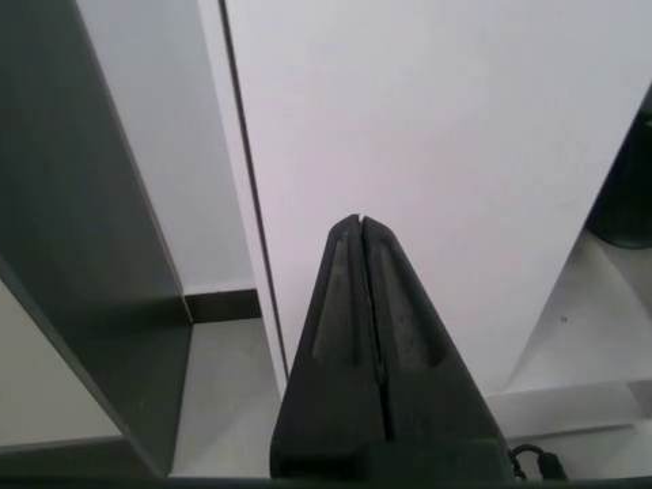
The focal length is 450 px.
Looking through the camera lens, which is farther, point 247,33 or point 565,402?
point 565,402

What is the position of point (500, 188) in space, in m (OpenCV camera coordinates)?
(0.125, -0.041, 0.324)

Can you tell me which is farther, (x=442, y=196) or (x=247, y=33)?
(x=442, y=196)

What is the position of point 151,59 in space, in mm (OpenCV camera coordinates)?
(-204, -216, 523)

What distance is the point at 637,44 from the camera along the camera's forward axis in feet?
0.860

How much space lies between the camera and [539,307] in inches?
17.02

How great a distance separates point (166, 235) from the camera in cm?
69.8

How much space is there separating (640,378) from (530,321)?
250 millimetres

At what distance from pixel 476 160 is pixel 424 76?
76 millimetres

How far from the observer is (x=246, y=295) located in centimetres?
79.9

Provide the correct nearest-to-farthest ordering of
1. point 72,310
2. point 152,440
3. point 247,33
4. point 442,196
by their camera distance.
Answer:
1. point 247,33
2. point 442,196
3. point 72,310
4. point 152,440

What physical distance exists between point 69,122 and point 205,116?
0.170 m

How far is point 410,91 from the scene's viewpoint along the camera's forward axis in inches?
10.40

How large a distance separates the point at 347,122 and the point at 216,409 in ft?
1.920

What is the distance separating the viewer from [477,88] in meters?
0.268

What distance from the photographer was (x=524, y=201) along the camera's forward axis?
1.102 ft

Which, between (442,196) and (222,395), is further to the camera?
(222,395)

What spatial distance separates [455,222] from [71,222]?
0.356 m

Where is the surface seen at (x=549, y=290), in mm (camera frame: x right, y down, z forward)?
(206, 42, 415)

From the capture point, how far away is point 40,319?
0.375 metres

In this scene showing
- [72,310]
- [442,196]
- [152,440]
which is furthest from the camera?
[152,440]

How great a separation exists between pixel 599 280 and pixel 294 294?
533 millimetres

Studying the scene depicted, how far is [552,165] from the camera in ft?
1.036
